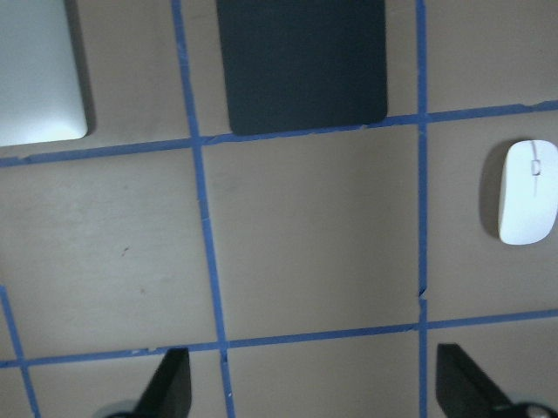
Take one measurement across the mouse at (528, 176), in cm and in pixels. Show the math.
Real size ~ 11.1 cm
Edges: (528, 140), (528, 243)
Size in the image = 243 - 140 = 103 px
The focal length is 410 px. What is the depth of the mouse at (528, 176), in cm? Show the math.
Depth = focal length * real size / size in the image = 410 * 11.1 / 103 = 44.2 cm
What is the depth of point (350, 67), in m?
0.410
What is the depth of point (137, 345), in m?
0.485
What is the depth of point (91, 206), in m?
0.445
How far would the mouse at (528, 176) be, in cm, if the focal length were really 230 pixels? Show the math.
Depth = focal length * real size / size in the image = 230 * 11.1 / 103 = 24.8 cm
